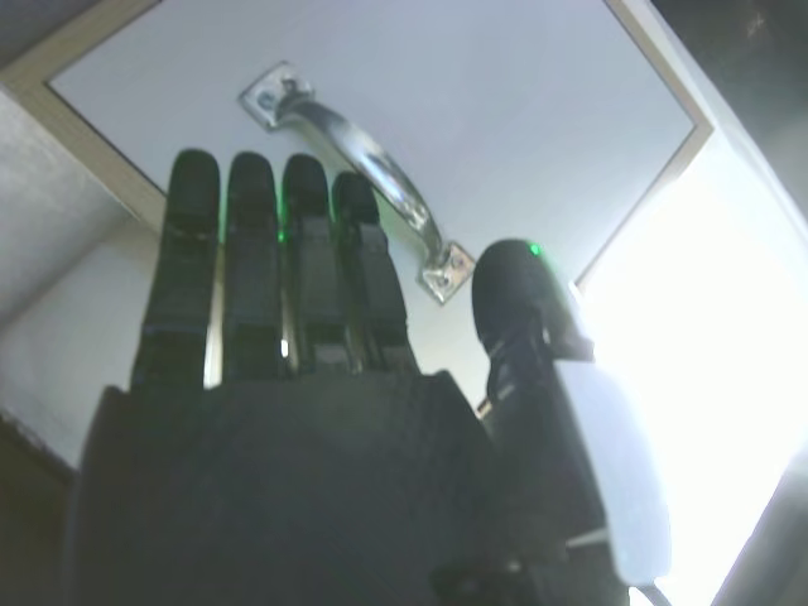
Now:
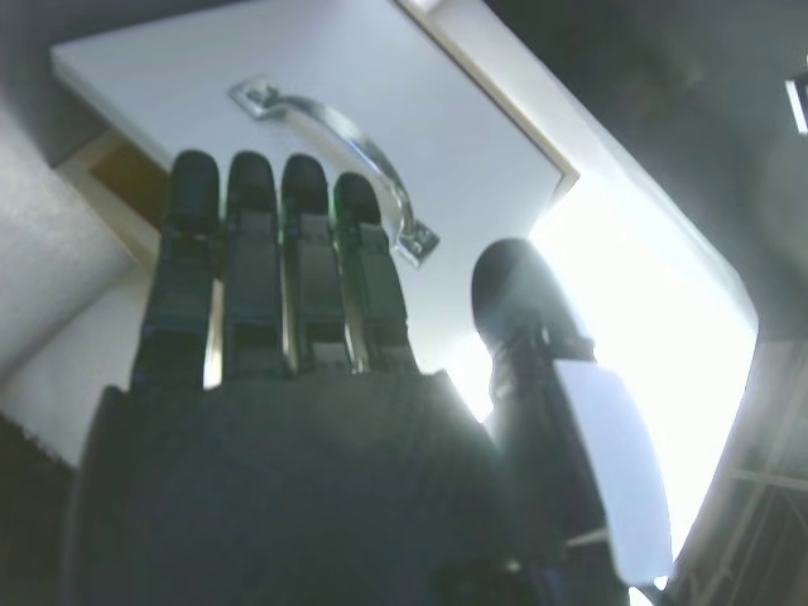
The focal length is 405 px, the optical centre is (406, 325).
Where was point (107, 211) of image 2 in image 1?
[73, 145]
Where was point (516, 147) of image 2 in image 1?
[637, 87]
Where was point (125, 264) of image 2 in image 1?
[118, 214]
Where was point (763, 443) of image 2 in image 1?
hidden
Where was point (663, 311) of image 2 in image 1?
[744, 302]
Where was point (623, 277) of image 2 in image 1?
[704, 260]
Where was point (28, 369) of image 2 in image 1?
[4, 338]
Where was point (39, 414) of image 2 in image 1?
[19, 393]
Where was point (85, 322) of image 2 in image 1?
[70, 284]
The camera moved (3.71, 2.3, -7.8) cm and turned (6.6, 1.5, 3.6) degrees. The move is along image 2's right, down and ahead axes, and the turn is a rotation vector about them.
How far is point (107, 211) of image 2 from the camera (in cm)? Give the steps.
Same point in image 1: (73, 145)
Lens distortion: too large to triangulate
Depth by eye: about 24.2 cm
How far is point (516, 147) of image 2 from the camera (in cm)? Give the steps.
Same point in image 1: (637, 87)
Lens distortion: too large to triangulate
Depth by eye: about 35.1 cm
